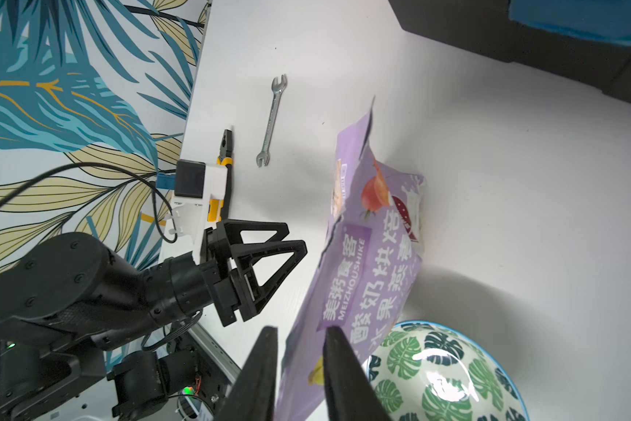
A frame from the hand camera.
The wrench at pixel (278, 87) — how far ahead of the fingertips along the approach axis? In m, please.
0.397 meters

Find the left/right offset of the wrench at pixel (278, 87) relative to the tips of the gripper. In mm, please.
Left 41 millimeters

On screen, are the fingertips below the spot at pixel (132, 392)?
No

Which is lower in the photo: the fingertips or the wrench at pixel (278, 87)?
The fingertips

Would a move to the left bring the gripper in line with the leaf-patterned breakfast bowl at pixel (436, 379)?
No

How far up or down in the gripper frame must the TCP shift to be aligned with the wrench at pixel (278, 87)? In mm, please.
Up 59 millimeters

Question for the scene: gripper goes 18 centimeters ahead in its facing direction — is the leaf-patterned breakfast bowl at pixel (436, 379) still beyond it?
No

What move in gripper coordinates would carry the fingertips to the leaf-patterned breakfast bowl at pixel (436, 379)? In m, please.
Right 0.144 meters, down 0.190 meters and forward 0.093 meters

